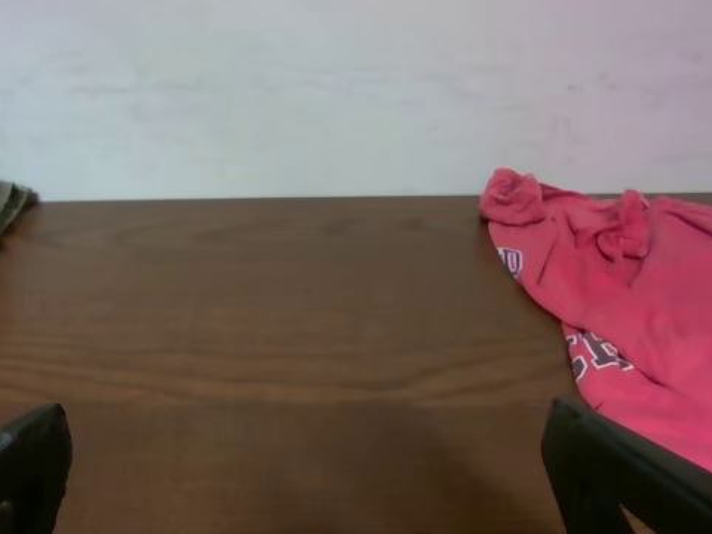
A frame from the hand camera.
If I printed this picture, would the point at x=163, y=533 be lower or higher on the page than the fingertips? lower
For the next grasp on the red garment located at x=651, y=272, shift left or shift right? right
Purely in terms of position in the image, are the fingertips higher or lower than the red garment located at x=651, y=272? lower
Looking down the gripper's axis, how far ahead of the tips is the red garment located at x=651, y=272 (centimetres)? 30.2 cm
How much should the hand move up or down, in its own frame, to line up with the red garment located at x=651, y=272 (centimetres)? 10.5 cm down
